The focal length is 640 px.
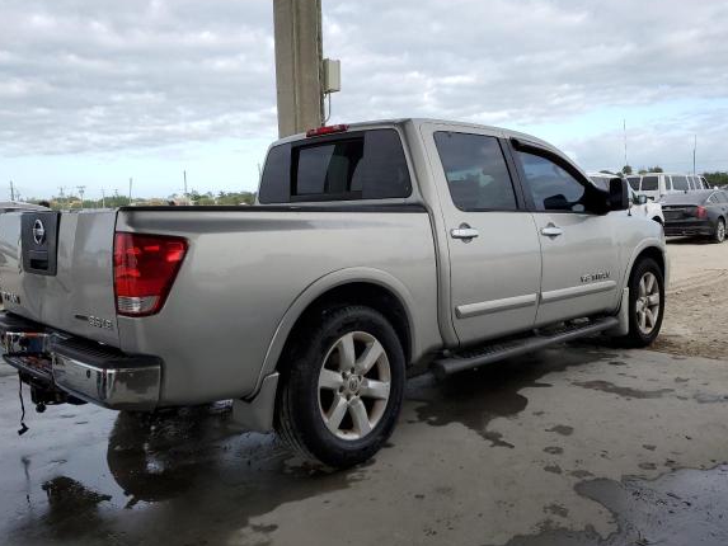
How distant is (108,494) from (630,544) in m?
2.42

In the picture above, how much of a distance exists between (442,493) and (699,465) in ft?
4.53

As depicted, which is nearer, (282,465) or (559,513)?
(559,513)

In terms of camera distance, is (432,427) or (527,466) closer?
(527,466)

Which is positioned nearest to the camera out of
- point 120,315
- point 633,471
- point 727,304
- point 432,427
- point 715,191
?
point 120,315

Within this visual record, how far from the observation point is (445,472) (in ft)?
10.8

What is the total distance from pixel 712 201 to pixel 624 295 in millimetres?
13604

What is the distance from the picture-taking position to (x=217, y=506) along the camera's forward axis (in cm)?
301

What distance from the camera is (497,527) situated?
2.74 m

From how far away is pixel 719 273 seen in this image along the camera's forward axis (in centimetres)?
1065

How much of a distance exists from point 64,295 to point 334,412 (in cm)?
146

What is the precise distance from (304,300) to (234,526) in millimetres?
1056

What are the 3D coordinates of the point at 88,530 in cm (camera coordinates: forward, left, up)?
(282, 122, -114)

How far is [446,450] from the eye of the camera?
3.59 metres

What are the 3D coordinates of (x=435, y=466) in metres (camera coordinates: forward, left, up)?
(3.37, -0.38, -1.02)

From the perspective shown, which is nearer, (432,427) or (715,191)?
(432,427)

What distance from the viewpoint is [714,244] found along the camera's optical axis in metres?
16.5

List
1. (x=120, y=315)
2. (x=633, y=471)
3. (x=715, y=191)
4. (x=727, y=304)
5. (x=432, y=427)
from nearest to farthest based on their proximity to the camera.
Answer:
1. (x=120, y=315)
2. (x=633, y=471)
3. (x=432, y=427)
4. (x=727, y=304)
5. (x=715, y=191)

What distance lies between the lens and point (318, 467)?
341cm

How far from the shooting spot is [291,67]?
1053cm

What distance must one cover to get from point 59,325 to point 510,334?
275 cm

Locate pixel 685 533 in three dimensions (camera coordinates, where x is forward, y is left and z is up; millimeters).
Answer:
(2652, -1333, -1082)

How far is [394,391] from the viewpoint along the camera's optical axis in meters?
3.52
